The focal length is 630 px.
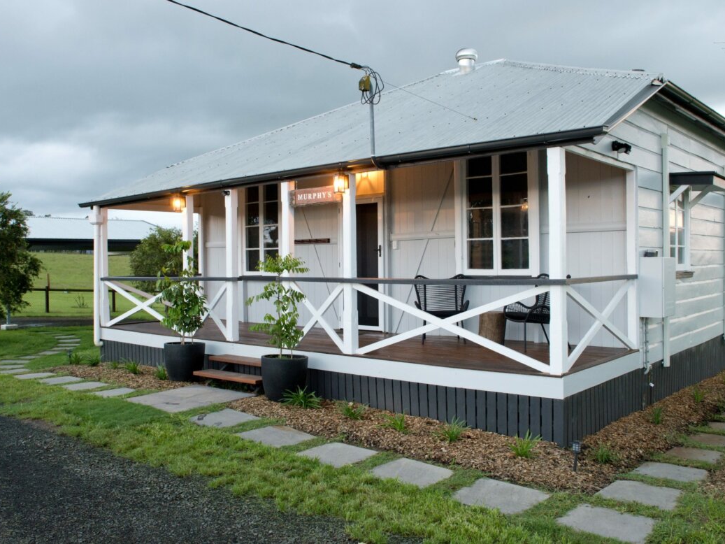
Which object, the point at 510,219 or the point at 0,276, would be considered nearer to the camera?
the point at 510,219

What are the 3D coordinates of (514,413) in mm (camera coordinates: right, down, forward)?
(1237, 1155, 5109)

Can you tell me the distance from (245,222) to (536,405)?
6358mm

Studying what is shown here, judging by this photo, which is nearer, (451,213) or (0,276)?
(451,213)

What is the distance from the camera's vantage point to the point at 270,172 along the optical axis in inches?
285

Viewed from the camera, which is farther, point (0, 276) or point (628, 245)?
point (0, 276)

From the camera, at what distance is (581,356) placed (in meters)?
5.84

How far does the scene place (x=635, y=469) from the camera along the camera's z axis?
180 inches

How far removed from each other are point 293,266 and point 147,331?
3550 millimetres

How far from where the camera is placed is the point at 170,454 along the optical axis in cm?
467

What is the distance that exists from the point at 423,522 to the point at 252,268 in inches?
282

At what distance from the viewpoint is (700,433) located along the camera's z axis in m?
5.73

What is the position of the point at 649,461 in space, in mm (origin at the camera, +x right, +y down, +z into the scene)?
(2206, 1452, 4811)

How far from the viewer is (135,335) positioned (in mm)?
8944

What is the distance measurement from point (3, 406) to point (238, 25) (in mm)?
4567

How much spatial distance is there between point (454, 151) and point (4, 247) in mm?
9911

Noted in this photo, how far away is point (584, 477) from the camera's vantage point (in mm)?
4243

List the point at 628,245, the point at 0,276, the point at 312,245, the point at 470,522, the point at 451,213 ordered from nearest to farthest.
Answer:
1. the point at 470,522
2. the point at 628,245
3. the point at 451,213
4. the point at 312,245
5. the point at 0,276

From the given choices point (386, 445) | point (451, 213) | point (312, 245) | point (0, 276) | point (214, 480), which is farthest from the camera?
point (0, 276)

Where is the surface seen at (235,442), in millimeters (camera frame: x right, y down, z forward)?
(-1010, 1355, 4958)

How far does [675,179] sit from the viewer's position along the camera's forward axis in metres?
7.03

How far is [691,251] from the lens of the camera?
764cm

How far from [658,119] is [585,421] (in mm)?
3772
